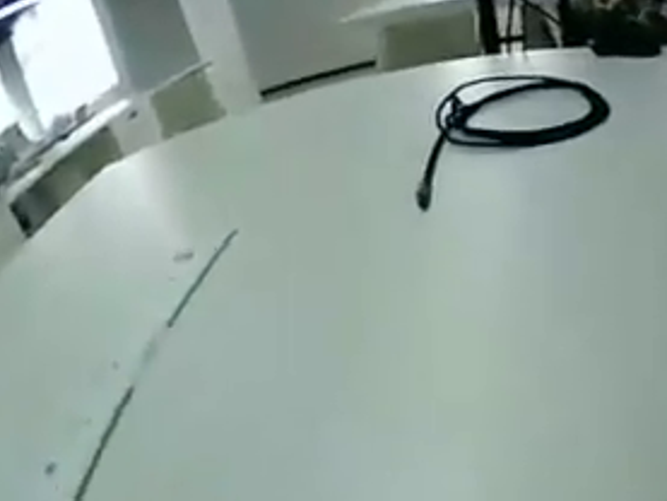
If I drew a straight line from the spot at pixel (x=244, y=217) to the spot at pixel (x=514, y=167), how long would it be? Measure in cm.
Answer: 22.9 cm
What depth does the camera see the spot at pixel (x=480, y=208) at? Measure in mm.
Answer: 322 mm
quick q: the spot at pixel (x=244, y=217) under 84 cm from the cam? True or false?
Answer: true
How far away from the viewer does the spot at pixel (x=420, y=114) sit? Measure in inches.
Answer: 20.8 in
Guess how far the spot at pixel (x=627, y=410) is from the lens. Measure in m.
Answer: 0.161 m
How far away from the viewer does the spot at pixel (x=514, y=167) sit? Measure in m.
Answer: 0.356 m
